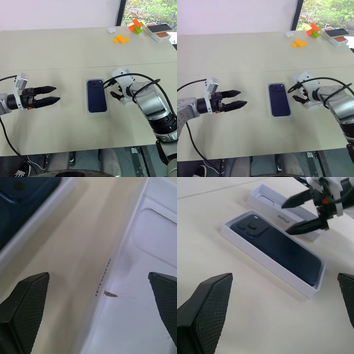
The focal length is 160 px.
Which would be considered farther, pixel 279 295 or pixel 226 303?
pixel 279 295

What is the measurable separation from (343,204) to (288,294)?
18.4 cm

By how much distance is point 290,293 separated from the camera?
0.231m

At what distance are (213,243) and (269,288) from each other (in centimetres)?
10.4

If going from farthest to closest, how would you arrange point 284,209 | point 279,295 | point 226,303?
1. point 284,209
2. point 279,295
3. point 226,303

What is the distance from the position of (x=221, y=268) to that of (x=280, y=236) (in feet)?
0.385

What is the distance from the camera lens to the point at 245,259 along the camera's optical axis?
23.5cm

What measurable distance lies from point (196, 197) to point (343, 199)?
9.95 inches

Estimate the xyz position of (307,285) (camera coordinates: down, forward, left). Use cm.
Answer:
(2.8, 22.2, -6.0)

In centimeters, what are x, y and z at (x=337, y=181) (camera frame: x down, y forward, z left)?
(-13.4, 24.1, -11.4)

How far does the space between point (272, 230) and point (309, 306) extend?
0.138 meters

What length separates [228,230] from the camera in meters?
0.232

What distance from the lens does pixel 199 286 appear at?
75 mm

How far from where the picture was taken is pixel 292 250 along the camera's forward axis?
257 mm

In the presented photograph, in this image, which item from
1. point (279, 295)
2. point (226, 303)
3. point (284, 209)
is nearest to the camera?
point (226, 303)

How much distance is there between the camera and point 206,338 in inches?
2.57

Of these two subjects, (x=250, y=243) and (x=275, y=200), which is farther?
(x=275, y=200)

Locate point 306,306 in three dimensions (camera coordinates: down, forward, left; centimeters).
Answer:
(6.1, 22.7, -6.0)

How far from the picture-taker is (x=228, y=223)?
235 millimetres

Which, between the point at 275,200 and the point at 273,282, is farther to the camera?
the point at 275,200

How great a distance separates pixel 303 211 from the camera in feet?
1.231

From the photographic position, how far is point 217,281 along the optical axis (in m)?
0.082

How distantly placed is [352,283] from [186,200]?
11.02 inches
